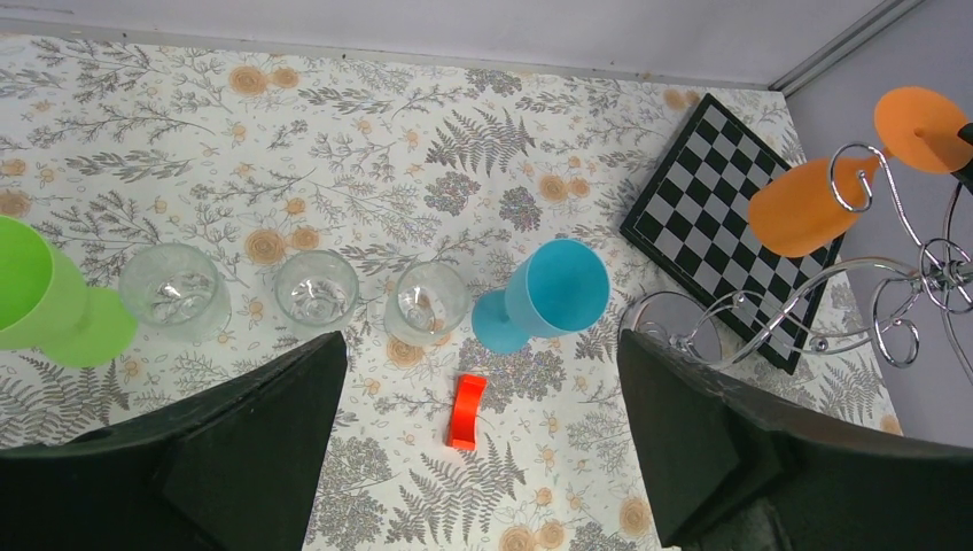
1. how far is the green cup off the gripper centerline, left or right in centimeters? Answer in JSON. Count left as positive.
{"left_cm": 29.5}
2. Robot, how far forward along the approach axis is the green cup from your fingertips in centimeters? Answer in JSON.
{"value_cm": 11.9}
